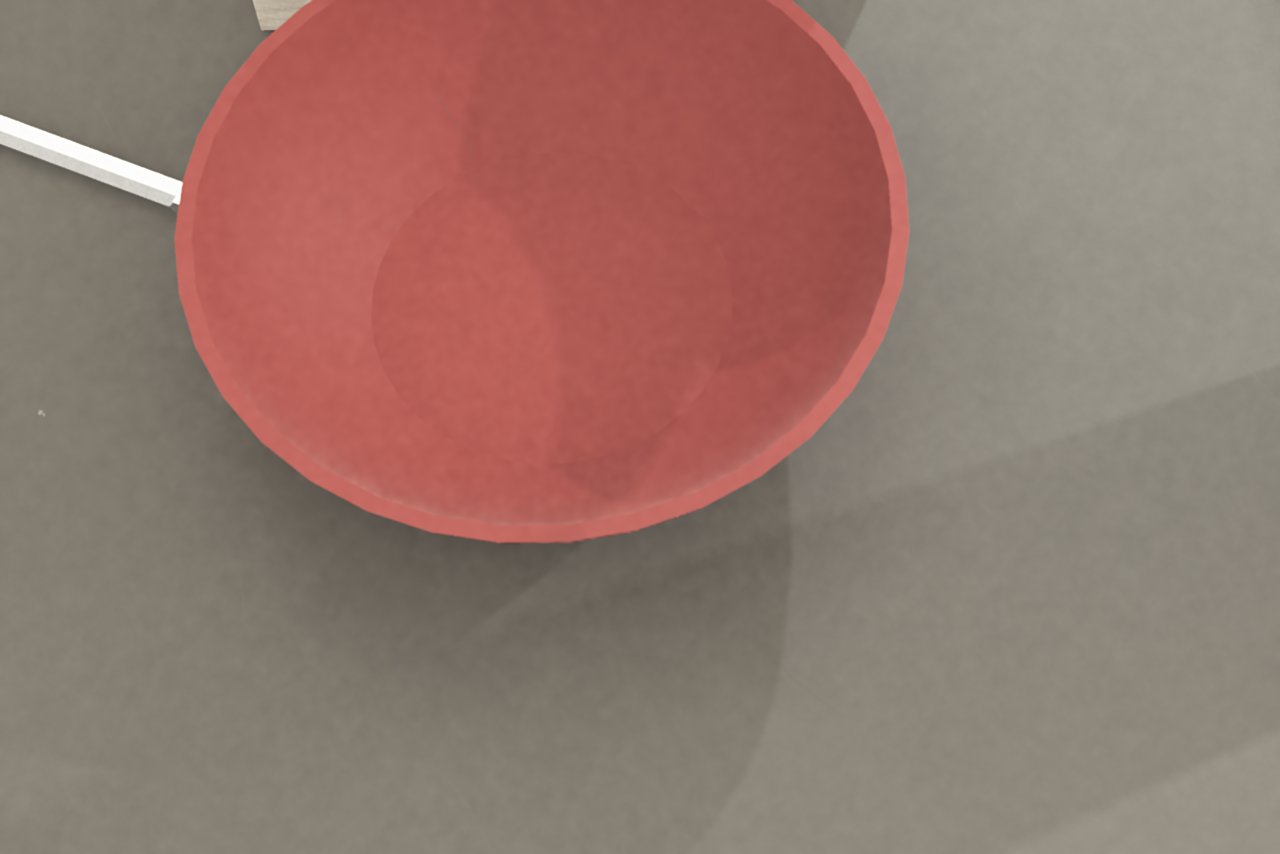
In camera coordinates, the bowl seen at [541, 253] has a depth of 397 millimetres.
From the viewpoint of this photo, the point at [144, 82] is 423 millimetres away.
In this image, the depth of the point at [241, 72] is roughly 379 millimetres.
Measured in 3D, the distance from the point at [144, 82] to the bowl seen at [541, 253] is 94 millimetres.
